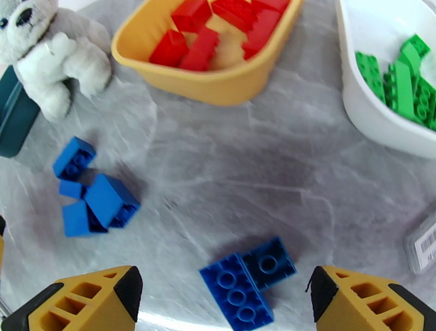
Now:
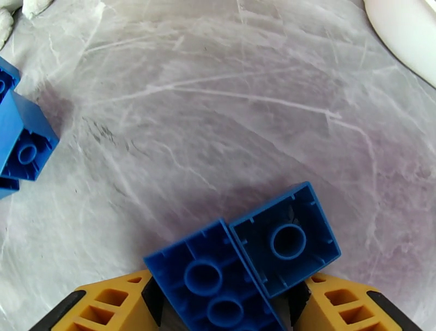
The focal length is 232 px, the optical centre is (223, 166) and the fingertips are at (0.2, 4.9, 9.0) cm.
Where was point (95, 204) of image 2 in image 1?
[168, 243]
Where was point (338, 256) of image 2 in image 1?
[294, 273]
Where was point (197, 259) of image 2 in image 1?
[224, 271]
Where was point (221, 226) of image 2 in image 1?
[236, 255]
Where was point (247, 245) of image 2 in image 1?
[248, 266]
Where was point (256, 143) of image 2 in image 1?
[258, 212]
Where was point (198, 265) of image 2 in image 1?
[224, 274]
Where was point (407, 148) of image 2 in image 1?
[364, 205]
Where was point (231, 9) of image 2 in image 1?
[244, 119]
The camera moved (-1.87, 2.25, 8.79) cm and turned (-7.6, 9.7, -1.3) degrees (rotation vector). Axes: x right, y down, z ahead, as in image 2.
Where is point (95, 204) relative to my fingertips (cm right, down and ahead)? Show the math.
In image 1: (168, 243)
Lens distortion: too large to triangulate
Depth by eye ~ 9.8 cm
Right of the camera ~ -6.3 cm
Down from the camera ~ 1.8 cm
Offset = (right, down, depth) - fingertips = (-6.3, 1.8, 9.8) - (0.2, 4.9, 9.0) = (-6.5, -3.1, 0.8) cm
Between the fingers? no
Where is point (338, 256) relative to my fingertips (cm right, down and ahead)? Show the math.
In image 1: (294, 273)
Lens distortion: small
With the camera's turn undone = (294, 273) rotated by (7.6, -9.7, 1.3) degrees = (248, 236)
Shift in x = 248 - 338 = -90 px
Pixels from centre = 248 - 223 = 25 px
Depth = (focal length * move right - pixels from centre * move ahead) / shift = (232 * (-1.87) - 25 * 8.79) / (-90) = (-433.84 - 219.75) / (-90) = -653.59 / (-90) = 7.3 cm
Right of the camera ~ 4.3 cm
Down from the camera ~ 3.3 cm
Offset = (right, down, depth) - fingertips = (4.3, 3.3, 7.3) - (0.2, 4.9, 9.0) = (4.1, -1.6, -1.7) cm
Between the fingers? no
